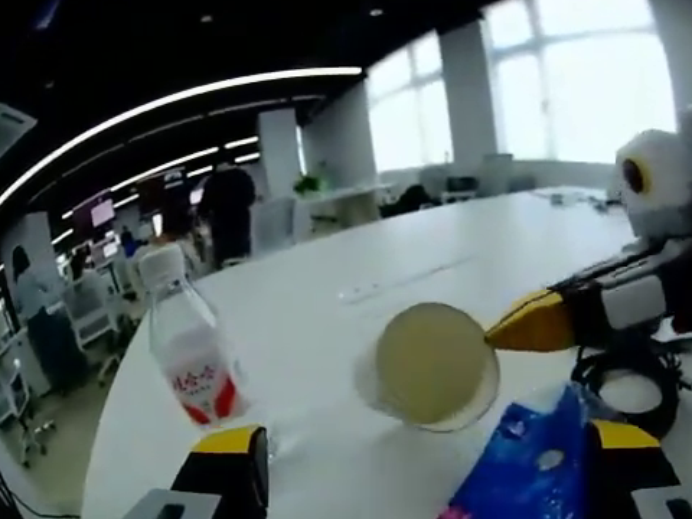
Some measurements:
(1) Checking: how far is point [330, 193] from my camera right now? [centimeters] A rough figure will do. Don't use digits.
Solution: three hundred sixty-two centimetres
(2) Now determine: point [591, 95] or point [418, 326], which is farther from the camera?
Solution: point [591, 95]
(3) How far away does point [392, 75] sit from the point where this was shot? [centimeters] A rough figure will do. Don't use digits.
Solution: three hundred seventy-five centimetres
